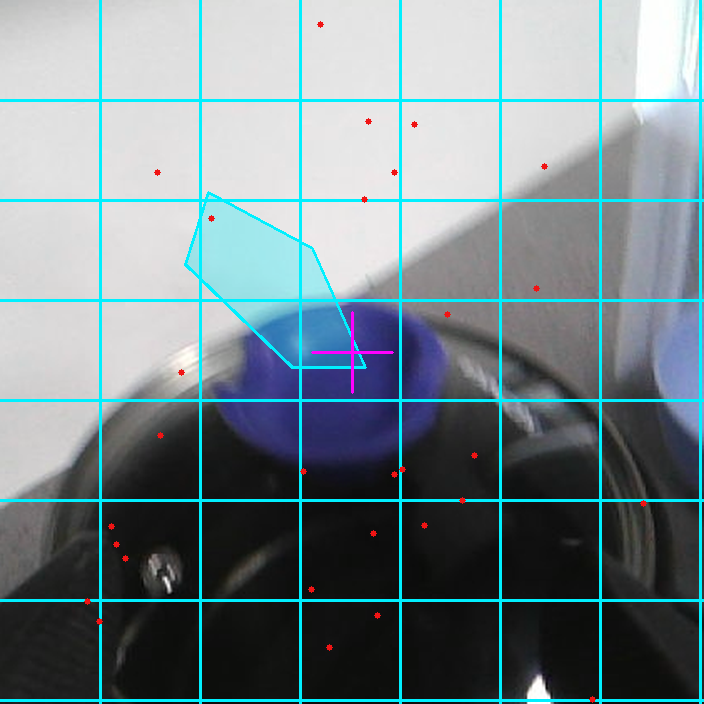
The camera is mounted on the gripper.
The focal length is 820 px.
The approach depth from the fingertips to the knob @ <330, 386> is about 10 cm.
